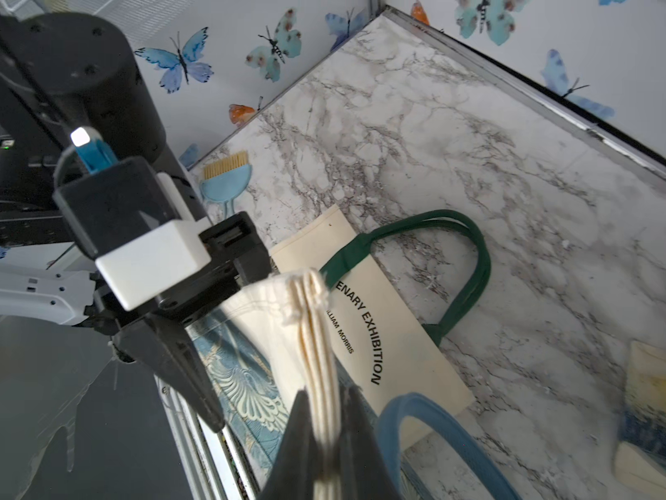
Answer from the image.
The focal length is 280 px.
Between point x=460, y=255 and point x=152, y=77, what's closest to the camera? point x=460, y=255
Depth to point x=88, y=443, please. 47.7 cm
distance point x=460, y=255 and point x=439, y=478 28.5 cm
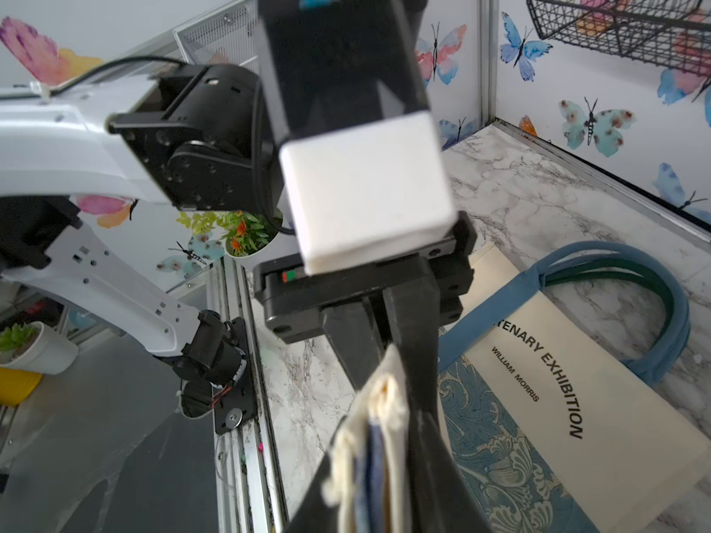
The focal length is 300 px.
Between point x=158, y=257 and point x=538, y=179, what's closest to the camera? point x=538, y=179
Depth to point x=156, y=394, please. 60.4 cm
distance point x=570, y=107 and point x=494, y=427 57.6 cm
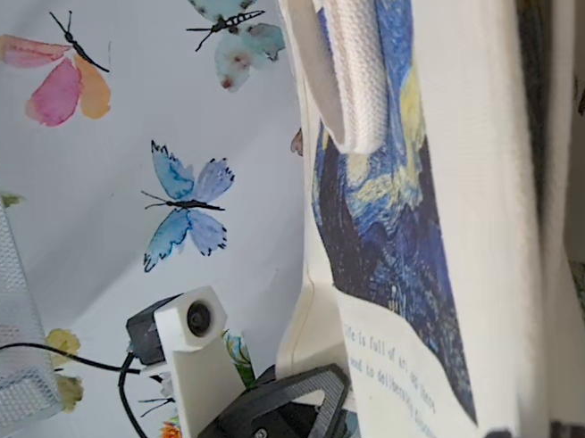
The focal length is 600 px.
Between point x=346, y=116 and point x=212, y=256, what's closest to the camera? point x=346, y=116
Depth to point x=378, y=3, please. 16.7 cm
distance point x=107, y=260 and point x=469, y=422 70.3 cm
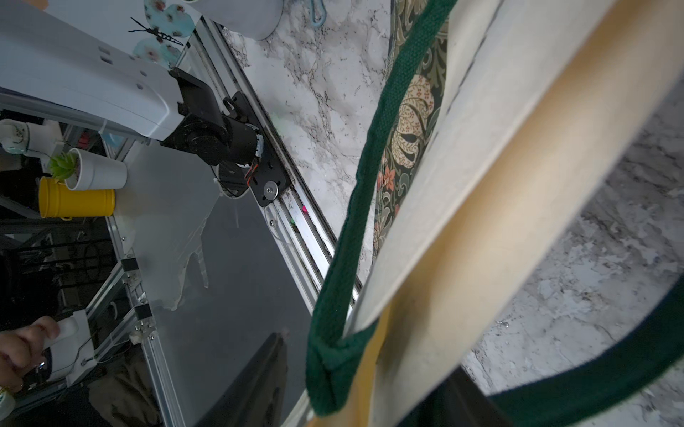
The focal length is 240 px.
Between point x=518, y=346 and point x=111, y=350, what's closest to the camera? point x=518, y=346
Depth to point x=99, y=333, please. 64.6 cm
distance point x=99, y=333 and point x=518, y=346 95.1 cm
